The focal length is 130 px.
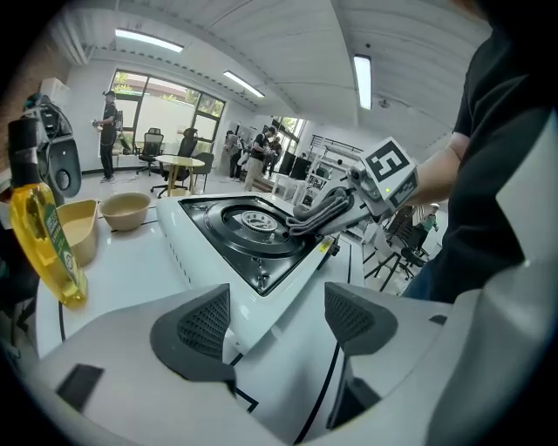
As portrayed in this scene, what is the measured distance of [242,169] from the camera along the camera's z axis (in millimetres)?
4539

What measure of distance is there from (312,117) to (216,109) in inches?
129.61

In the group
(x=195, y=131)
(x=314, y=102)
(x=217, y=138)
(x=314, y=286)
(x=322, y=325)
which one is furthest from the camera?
(x=217, y=138)

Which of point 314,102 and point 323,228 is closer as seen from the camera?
point 323,228

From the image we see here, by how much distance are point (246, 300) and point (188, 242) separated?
0.337 ft

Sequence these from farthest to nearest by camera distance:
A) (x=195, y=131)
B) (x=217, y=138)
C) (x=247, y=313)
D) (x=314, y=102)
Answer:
1. (x=217, y=138)
2. (x=314, y=102)
3. (x=195, y=131)
4. (x=247, y=313)

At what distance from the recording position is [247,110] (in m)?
4.104

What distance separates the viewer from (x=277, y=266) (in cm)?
16.8

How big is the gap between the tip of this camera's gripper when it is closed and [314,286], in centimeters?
21.8

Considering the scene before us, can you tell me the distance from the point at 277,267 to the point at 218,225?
9.2 cm

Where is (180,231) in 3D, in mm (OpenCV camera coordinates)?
(-137, 15, 157)

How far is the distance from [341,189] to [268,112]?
5.647m

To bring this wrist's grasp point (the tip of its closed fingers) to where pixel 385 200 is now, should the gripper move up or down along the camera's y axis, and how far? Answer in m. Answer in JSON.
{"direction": "up", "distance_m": 0.080}

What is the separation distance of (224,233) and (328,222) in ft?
0.559

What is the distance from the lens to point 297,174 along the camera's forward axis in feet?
9.700

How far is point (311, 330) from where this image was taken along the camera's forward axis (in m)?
0.187

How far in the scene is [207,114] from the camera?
3.374 metres

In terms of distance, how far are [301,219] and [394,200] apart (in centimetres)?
15.4

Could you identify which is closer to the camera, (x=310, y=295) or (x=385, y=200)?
(x=385, y=200)

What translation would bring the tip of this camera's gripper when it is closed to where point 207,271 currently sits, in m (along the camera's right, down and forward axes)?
(-0.087, 0.003, 0.019)

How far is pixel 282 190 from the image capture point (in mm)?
4829

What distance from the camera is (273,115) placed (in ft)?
13.567

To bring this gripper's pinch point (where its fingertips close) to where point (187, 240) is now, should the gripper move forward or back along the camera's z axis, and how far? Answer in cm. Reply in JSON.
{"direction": "forward", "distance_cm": 3.9}

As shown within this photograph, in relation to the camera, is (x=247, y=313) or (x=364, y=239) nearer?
(x=247, y=313)

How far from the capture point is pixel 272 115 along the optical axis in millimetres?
4152

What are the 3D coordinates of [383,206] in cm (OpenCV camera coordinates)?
(15.8, -2.2, 17.0)

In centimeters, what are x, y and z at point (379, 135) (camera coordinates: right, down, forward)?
(287.5, -244.2, 282.7)
